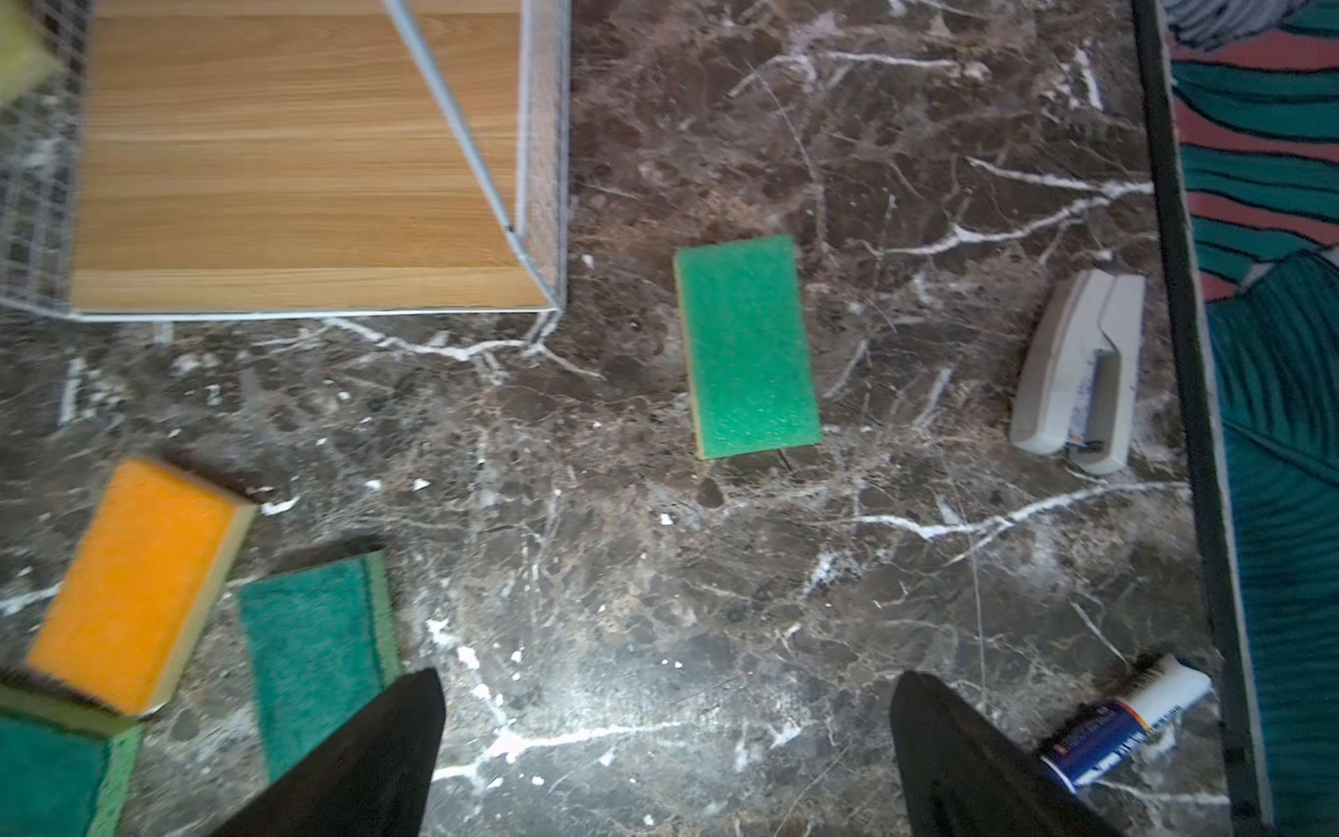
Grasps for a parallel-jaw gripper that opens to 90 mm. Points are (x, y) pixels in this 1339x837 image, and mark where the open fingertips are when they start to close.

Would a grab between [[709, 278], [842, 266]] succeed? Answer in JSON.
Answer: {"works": false, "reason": "finger_hits_object"}

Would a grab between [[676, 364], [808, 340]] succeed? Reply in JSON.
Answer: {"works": true}

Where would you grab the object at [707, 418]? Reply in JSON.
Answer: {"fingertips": [[669, 361], [815, 340]]}

